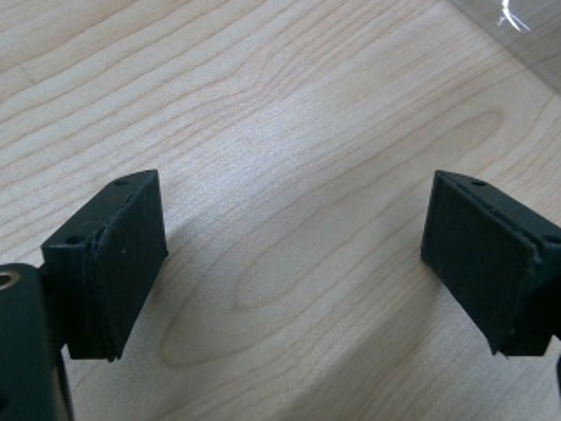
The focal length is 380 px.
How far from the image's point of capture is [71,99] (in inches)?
4.74

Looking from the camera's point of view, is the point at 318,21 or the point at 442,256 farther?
the point at 318,21

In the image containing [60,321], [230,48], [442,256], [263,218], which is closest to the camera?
[60,321]

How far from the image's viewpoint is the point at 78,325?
0.204 ft

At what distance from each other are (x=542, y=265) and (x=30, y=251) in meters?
0.114

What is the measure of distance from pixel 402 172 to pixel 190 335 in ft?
0.247

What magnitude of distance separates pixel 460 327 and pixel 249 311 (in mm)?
53

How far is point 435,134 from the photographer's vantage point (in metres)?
0.121

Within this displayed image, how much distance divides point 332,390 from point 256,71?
0.327ft

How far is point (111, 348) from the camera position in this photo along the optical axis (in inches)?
2.53

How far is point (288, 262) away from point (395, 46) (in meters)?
0.089

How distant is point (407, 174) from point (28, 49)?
0.134 meters

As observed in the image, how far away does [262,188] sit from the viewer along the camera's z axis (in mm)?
110

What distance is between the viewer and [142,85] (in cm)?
12.4

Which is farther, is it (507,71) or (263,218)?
(507,71)

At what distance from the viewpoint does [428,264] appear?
0.100m

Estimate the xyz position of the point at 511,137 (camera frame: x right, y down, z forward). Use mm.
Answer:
(73, -23, 122)

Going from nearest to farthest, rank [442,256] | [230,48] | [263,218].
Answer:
[442,256], [263,218], [230,48]

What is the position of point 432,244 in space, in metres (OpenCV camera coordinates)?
(0.036, 0.008, 0.091)

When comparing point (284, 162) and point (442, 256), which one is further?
point (284, 162)

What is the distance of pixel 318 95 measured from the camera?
12.5cm

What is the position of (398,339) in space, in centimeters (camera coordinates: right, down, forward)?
(2.9, 3.2, 9.4)

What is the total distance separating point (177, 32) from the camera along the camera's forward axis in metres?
0.135
